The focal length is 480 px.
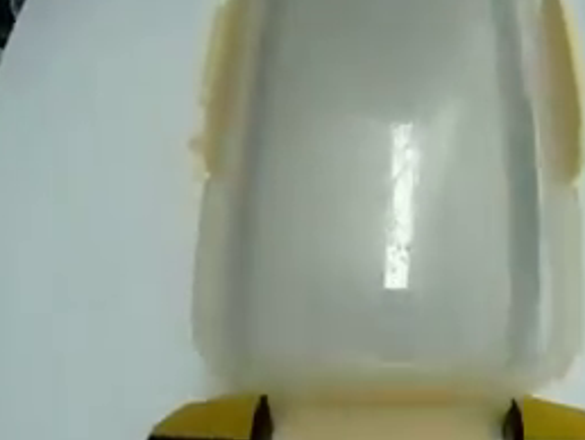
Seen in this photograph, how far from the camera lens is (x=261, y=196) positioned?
5.85 inches

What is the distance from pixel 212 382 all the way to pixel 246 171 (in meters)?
0.07

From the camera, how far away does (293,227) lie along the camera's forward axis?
145mm

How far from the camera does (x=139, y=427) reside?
16.1 centimetres

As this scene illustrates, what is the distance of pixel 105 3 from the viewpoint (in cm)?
20.5

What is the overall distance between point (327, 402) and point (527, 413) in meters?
0.05

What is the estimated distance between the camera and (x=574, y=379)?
141 millimetres

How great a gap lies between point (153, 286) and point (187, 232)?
0.079 feet

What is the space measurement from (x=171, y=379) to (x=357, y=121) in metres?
0.11

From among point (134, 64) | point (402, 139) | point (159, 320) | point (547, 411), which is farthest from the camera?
point (134, 64)

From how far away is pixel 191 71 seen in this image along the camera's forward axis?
0.617ft

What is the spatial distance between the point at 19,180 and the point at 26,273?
4.2 centimetres

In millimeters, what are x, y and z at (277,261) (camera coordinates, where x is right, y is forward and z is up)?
(-5, 143, -13)

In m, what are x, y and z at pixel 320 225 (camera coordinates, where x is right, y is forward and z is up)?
(0.008, 0.143, -0.002)

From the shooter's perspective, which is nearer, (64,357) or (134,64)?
(64,357)

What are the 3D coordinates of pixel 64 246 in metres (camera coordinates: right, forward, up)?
(-0.094, 0.180, -0.013)

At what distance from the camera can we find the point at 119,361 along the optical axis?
0.17 m

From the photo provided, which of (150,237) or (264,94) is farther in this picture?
(150,237)

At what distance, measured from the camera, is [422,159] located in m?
0.14

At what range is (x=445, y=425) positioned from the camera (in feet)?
0.34

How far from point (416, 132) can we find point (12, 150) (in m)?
0.18

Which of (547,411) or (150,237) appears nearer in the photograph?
(547,411)

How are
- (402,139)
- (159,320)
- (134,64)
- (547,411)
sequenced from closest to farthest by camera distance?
(547,411), (402,139), (159,320), (134,64)
